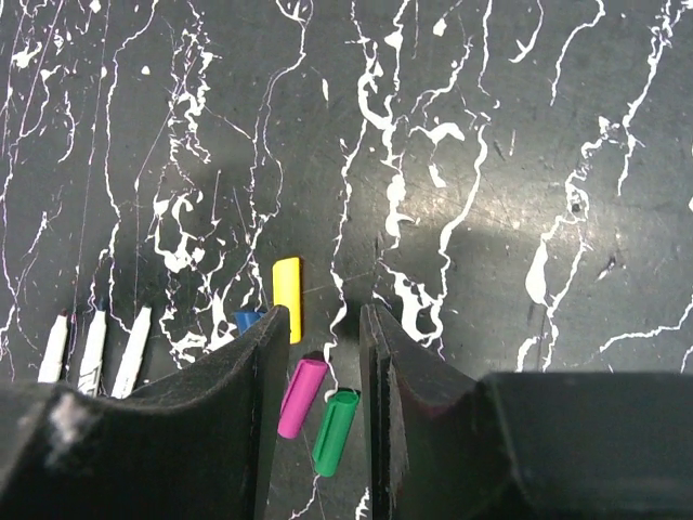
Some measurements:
The TCP must translate sideways to align with the yellow pen cap, by 2 centimetres left.
The axial distance from the jaws to the yellow pen cap is 5 centimetres.
